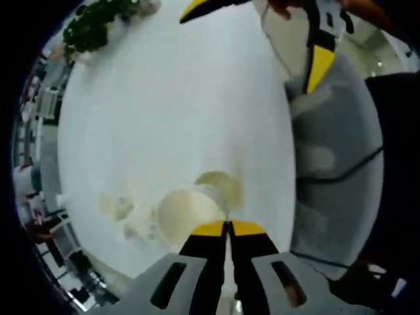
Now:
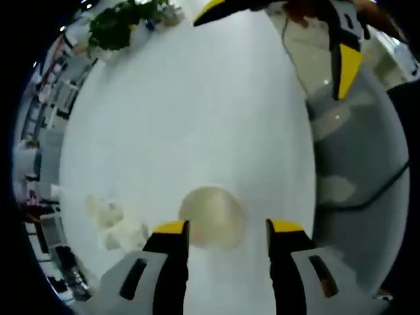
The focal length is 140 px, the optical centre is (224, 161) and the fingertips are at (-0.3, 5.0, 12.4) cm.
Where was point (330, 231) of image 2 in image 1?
[312, 199]
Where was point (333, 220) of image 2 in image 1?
[313, 190]
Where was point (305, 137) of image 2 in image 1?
[284, 120]
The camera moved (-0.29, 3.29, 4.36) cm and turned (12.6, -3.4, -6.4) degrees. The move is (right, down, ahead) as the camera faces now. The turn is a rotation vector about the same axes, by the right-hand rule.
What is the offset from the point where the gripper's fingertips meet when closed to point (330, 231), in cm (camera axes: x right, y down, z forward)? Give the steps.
In image 1: (312, 199)
Lens distortion: too large to triangulate
Depth: about 18.5 cm
Right of the camera: about 20.5 cm
Down from the camera: about 13.6 cm
Offset = (right, down, depth) - fingertips = (20.5, 13.6, 18.5) - (-0.3, 5.0, 12.4) = (20.8, 8.6, 6.1) cm
Between the fingers? no
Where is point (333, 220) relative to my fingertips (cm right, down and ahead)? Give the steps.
In image 1: (313, 190)
Lens distortion: too large to triangulate
Depth: about 18.7 cm
Right of the camera: about 20.9 cm
Down from the camera: about 11.3 cm
Offset = (right, down, depth) - fingertips = (20.9, 11.3, 18.7) - (-0.3, 5.0, 12.4) = (21.2, 6.3, 6.3) cm
Between the fingers? no
